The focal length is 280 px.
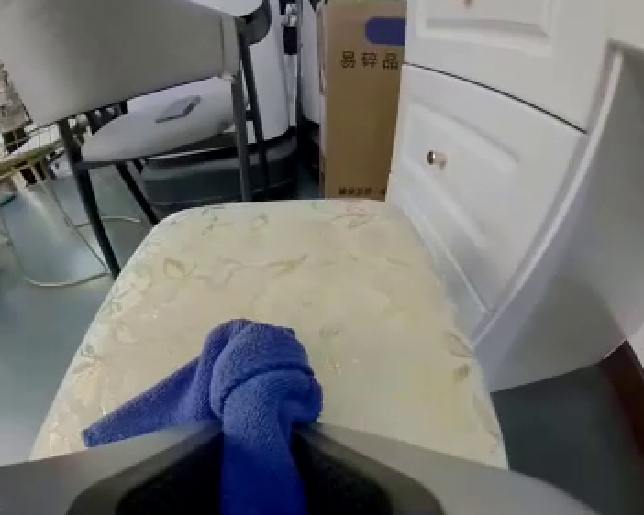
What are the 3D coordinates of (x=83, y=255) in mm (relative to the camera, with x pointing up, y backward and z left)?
(25, -846, 929)

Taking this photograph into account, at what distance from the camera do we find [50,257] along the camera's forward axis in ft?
2.739

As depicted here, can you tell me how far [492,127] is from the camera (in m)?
0.291

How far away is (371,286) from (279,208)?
11.3 cm

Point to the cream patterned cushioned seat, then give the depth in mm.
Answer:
(279, 273), 175 mm

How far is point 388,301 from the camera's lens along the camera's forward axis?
0.162 metres

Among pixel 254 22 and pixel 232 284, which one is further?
pixel 254 22

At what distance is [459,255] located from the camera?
0.386 m

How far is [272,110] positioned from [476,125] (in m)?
0.817

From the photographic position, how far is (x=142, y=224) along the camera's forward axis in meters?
0.992

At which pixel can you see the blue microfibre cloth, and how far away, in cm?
[255,391], 9.1 cm

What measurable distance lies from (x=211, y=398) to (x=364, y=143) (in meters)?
0.847

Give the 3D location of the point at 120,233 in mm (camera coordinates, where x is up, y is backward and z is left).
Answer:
(114, -951, 818)

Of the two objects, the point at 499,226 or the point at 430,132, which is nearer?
the point at 499,226

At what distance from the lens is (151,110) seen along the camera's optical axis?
2.007 feet

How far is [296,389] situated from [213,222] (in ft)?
0.554

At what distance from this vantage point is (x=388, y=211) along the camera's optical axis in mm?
241

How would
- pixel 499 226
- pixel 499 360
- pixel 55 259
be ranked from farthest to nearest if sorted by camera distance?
pixel 55 259
pixel 499 360
pixel 499 226

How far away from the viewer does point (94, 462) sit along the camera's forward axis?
0.153 ft
